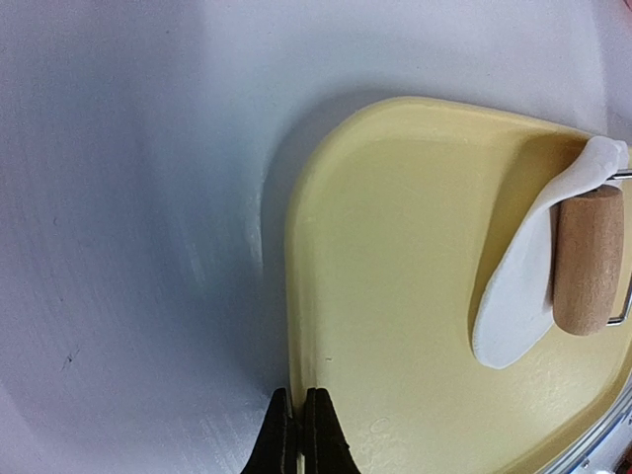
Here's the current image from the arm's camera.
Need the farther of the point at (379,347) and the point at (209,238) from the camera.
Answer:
the point at (379,347)
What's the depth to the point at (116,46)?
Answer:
~6.4cm
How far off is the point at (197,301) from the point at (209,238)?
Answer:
~1.7cm
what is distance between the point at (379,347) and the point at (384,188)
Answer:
~5.1cm
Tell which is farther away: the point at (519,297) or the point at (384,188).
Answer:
the point at (519,297)
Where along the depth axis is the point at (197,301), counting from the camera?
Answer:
~8.3cm
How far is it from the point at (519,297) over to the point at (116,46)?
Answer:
~16.7cm
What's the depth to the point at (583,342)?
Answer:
~15.8cm
